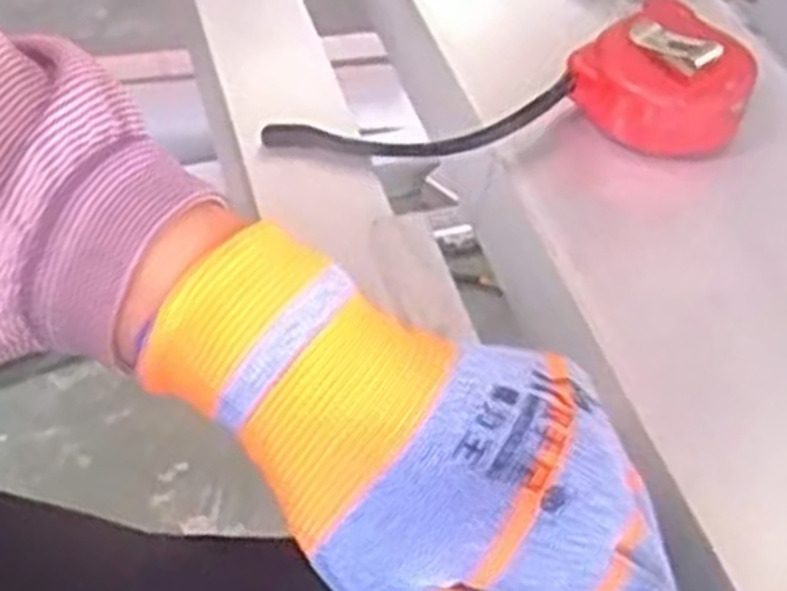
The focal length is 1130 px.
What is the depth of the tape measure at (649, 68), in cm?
45.9
